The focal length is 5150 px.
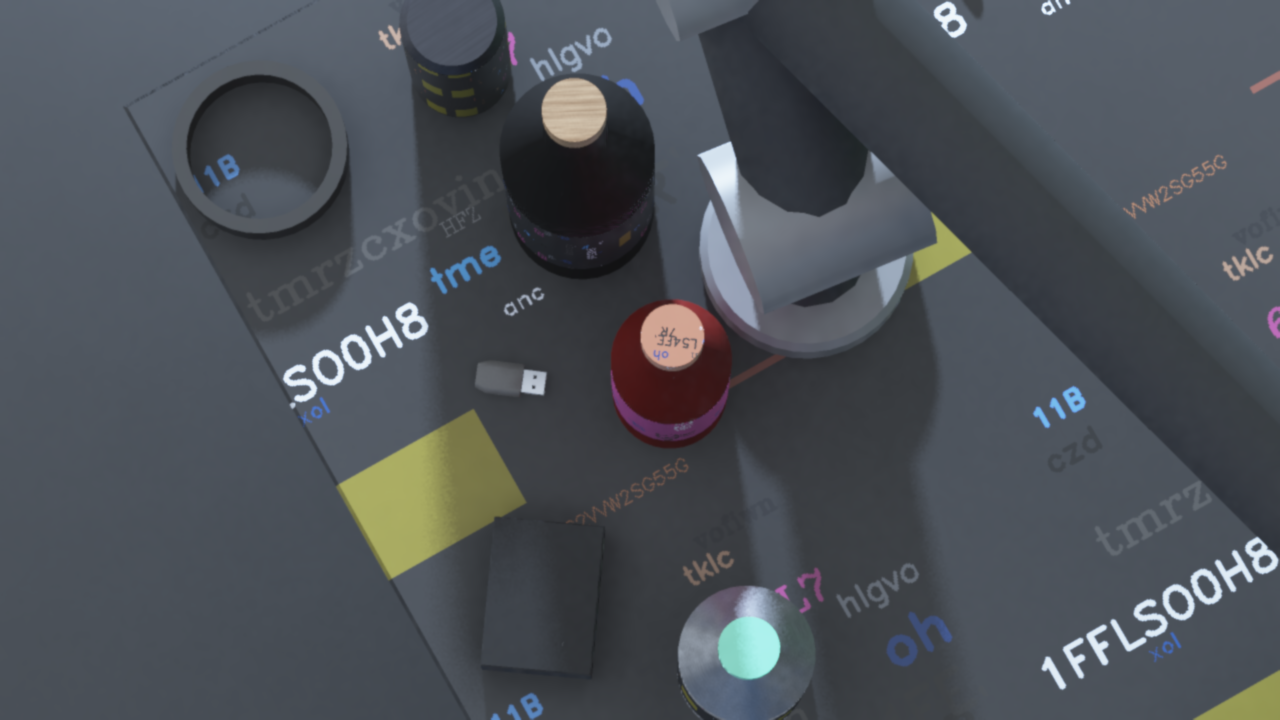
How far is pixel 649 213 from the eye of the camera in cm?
262.0

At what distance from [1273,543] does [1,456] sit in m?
1.238

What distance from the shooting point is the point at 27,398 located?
3.453 metres

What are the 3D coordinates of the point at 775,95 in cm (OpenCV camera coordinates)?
(6.3, -12.3, 238.6)

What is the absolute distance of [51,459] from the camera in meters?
3.448

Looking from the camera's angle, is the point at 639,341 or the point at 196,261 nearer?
the point at 639,341

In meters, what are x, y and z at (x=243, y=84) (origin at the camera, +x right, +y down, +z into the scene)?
(-0.208, -0.144, 2.697)

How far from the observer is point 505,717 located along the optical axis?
2659 millimetres

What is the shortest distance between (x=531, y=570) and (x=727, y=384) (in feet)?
0.517

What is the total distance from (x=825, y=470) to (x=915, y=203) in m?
0.250

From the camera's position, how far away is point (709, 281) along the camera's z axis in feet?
8.708

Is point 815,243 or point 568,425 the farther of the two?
point 568,425

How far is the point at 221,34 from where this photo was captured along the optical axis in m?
3.483

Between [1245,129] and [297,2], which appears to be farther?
[297,2]

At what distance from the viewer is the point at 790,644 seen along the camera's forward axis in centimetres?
253.1

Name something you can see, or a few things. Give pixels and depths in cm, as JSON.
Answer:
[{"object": "can", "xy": [456, 53], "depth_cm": 256.6}]

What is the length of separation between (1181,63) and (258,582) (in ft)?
3.158

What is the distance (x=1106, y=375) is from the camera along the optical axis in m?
2.410
